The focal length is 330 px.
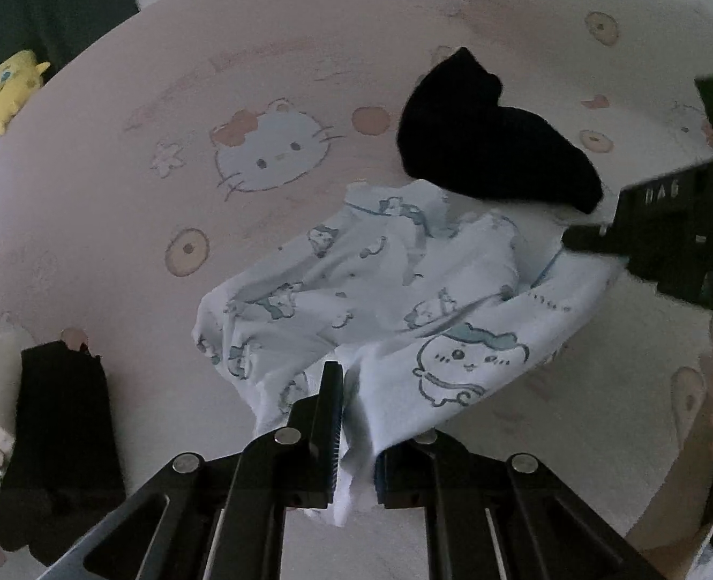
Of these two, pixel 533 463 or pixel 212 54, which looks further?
pixel 212 54

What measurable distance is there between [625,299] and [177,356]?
1.495 ft

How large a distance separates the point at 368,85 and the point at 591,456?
0.586 meters

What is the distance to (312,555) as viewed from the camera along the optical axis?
0.585 ft

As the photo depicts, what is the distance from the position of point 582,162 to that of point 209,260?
1.471ft

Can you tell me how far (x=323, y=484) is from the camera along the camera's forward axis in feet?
0.225

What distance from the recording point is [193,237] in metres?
0.413

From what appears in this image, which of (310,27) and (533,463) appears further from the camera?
(310,27)

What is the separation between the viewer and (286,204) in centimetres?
43.5

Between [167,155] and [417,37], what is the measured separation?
19.65 inches

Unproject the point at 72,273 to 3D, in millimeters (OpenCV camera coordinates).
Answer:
(-458, -24, 386)

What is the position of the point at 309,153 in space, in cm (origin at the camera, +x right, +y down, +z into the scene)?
(-7.0, -20.5, 46.6)

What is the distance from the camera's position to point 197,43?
1.195ft

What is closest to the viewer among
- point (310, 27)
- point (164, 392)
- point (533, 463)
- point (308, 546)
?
point (533, 463)

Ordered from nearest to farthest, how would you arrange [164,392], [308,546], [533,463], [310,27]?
[533,463]
[308,546]
[164,392]
[310,27]

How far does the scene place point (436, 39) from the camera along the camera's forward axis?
1.642 feet

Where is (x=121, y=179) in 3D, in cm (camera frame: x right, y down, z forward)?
(-35.2, -16.2, 38.2)

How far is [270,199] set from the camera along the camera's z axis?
17.29 inches

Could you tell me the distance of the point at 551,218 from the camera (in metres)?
0.274

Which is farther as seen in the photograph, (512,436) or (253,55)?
(253,55)

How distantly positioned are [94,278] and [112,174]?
0.533ft

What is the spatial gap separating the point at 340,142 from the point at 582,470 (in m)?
0.505

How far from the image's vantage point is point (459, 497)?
0.181 ft
